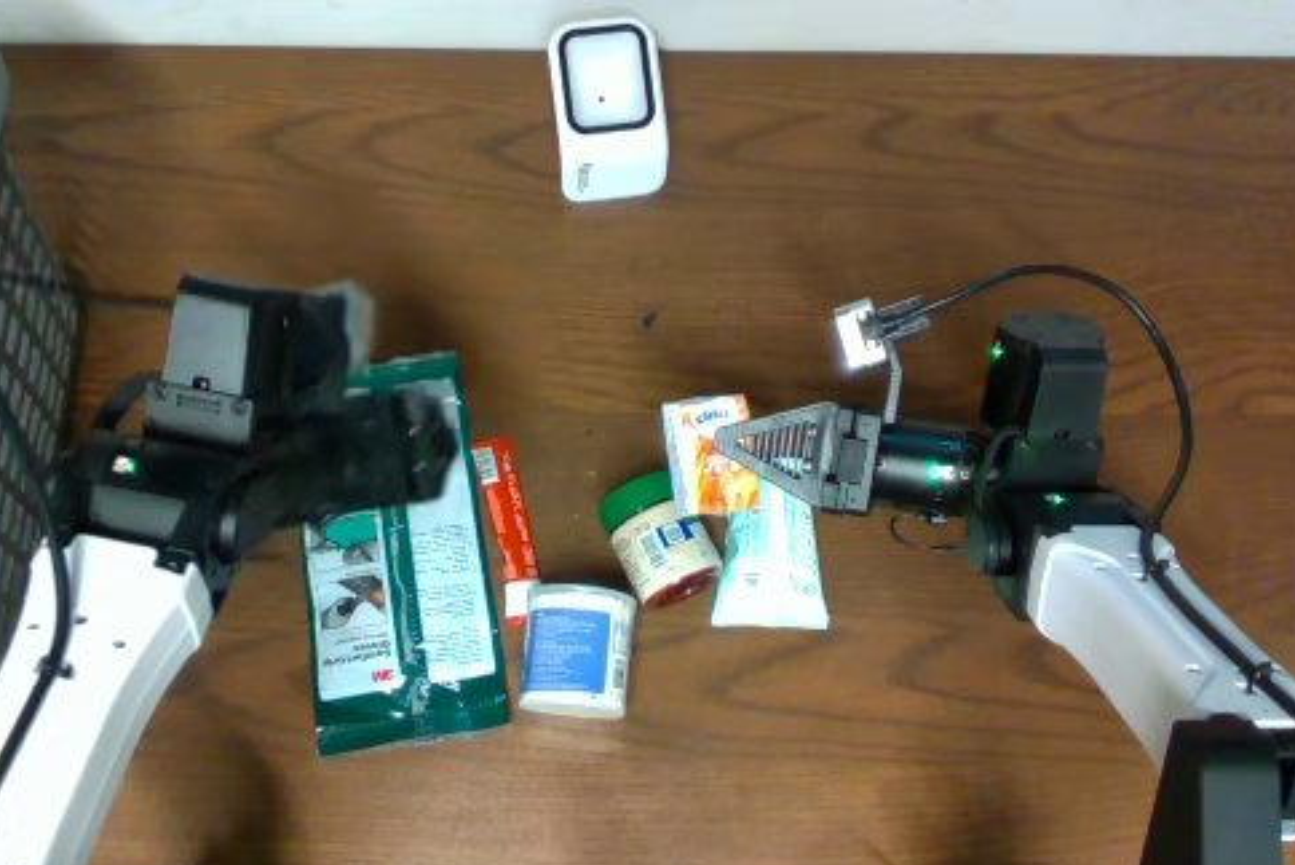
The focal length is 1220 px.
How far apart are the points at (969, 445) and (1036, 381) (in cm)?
7.1
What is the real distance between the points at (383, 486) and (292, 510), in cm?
5.7
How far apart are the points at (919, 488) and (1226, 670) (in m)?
0.247
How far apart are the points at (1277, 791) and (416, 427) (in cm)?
43.9
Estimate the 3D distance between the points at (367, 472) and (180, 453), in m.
0.156
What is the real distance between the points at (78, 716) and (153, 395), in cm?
16.9
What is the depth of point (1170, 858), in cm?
46.3
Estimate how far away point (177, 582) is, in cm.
49.0
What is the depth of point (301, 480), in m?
0.625
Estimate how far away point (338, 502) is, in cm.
66.8
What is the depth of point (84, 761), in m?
0.447
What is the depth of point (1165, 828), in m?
0.467
